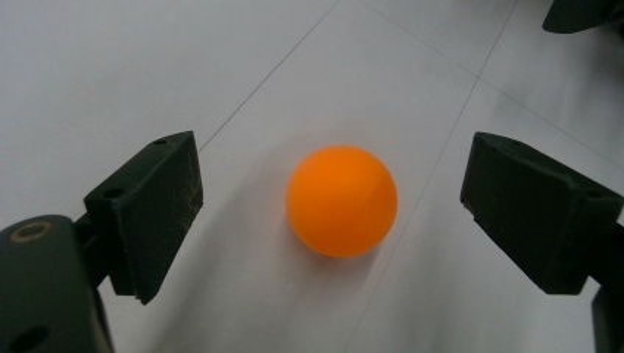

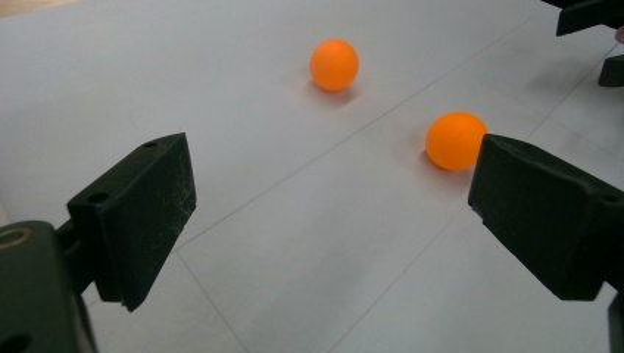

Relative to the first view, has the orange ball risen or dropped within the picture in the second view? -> risen
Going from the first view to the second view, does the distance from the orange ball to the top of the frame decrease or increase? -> decrease
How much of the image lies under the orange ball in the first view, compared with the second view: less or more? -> less
